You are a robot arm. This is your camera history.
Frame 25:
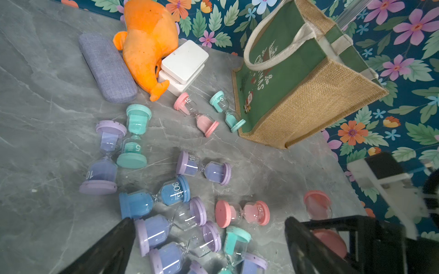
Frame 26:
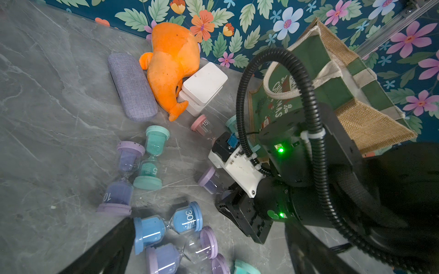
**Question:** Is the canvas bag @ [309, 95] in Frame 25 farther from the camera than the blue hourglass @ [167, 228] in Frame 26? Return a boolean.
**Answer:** True

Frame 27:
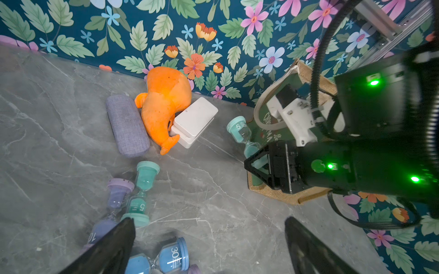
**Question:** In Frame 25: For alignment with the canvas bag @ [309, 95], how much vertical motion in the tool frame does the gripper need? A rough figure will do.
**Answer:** 1 inch up

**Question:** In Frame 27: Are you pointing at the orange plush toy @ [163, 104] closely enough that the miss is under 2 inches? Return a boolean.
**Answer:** False

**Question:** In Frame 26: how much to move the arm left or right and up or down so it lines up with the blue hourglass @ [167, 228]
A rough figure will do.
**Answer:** 3 inches left, 5 inches down

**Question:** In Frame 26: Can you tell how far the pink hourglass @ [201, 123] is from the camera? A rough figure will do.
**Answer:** 14 inches

